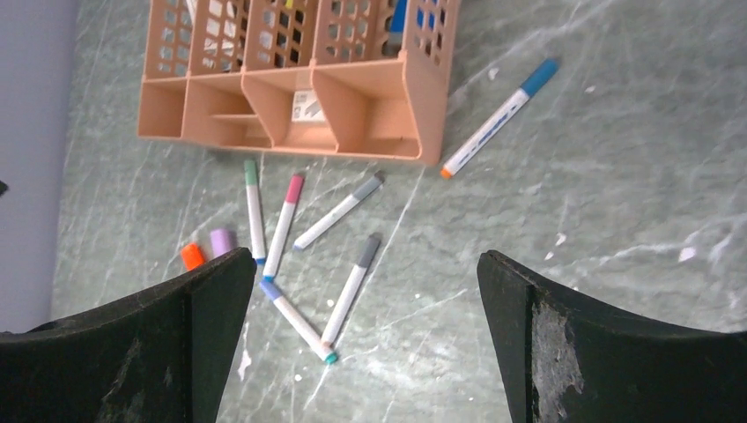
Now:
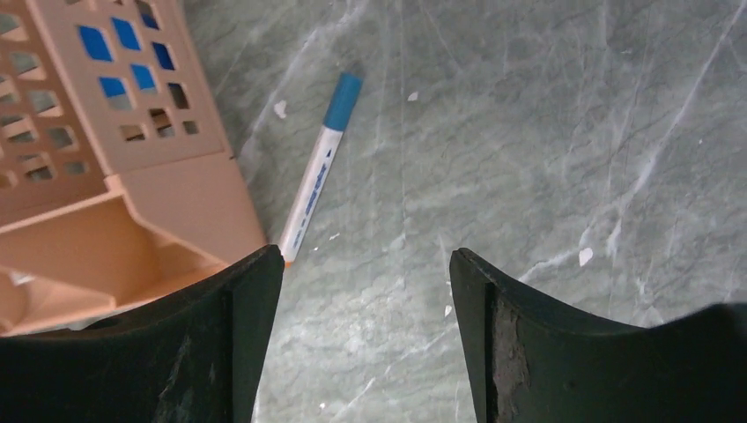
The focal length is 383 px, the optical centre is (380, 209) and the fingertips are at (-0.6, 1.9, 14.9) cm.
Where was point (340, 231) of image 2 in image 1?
[494, 167]
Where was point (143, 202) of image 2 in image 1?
[408, 73]
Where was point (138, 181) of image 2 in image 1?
[410, 63]
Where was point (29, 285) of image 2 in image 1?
[295, 124]
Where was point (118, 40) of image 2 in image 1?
out of view
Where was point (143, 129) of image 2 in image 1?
[420, 42]
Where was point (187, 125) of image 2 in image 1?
[436, 58]
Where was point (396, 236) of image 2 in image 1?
[534, 184]
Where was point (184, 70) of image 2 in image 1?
[447, 29]
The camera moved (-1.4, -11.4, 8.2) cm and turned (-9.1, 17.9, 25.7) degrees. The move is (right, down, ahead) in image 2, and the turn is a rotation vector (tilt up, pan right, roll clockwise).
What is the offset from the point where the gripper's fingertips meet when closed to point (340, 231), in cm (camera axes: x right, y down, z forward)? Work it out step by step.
In image 1: (494, 167)
Lens distortion: small
Without the rotation = (494, 167) rotated by (9.1, -17.9, -25.7) degrees = (334, 88)
Shift in y = 88 − 231 = -143 px
Pixels from centre = 88 − 209 = -121 px
Depth = (focal length × move down − pixels from centre × move ahead) ÷ shift = (383 × (-11.4) − (-121) × 8.2) ÷ (-143) = (-4366.2 − (-992.2)) ÷ (-143) = -3374 ÷ (-143) = 23.6 cm
Right of the camera = (x − centre x) × depth ÷ focal length = (340 − 380) × 23.6 ÷ 383 = -2.5 cm
Down from the camera = (y − centre y) × depth ÷ focal length = (231 − 209) × 23.6 ÷ 383 = 1.4 cm
Offset = (right, down, depth) − fingertips = (-2.5, 1.4, 23.6) − (-0.6, 1.9, 14.9) = (-1.9, -0.5, 8.7) cm
Between the fingers? no
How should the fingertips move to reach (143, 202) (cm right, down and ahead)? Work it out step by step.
In image 1: (408, 73)
Lens distortion: small
Without the rotation = (408, 73) rotated by (9.1, -17.9, -25.7) degrees = (202, 22)
Shift in y = 22 − 202 = -180 px
Pixels from centre = 22 − 209 = -187 px
Depth = (focal length × move down − pixels from centre × move ahead) ÷ shift = (383 × (-11.4) − (-187) × 8.2) ÷ (-180) = (-4366.2 − (-1533.4)) ÷ (-180) = -2832.8 ÷ (-180) = 15.7 cm
Right of the camera = (x − centre x) × depth ÷ focal length = (143 − 380) × 15.7 ÷ 383 = -9.7 cm
Down from the camera = (y − centre y) × depth ÷ focal length = (202 − 209) × 15.7 ÷ 383 = -0.3 cm
Offset = (right, down, depth) − fingertips = (-9.7, -0.3, 15.7) − (-0.6, 1.9, 14.9) = (-9.1, -2.2, 0.8) cm
Between the fingers? no
